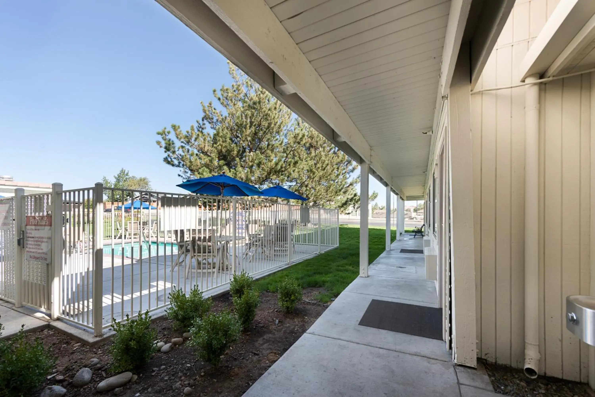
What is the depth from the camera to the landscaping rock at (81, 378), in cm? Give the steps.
Edge pixels: (73, 378), (91, 378)
Physical size parallel to the image plane ≈ 14.9 cm
Apparent size = 91 - 73 = 18 px
Focal length ≈ 260 px
Distance from the camera = focal length × physical size / apparent size = 260 × 14.9 / 18 = 215.2 cm
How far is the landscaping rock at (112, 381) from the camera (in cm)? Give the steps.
Edge pixels: (96, 389), (132, 375)
Physical size parallel to the image plane ≈ 30.2 cm
Apparent size = √((132 - 96)² + (389 - 375)²) = 39 px
Distance from the camera = focal length × physical size / apparent size = 260 × 30.2 / 39 = 201.3 cm
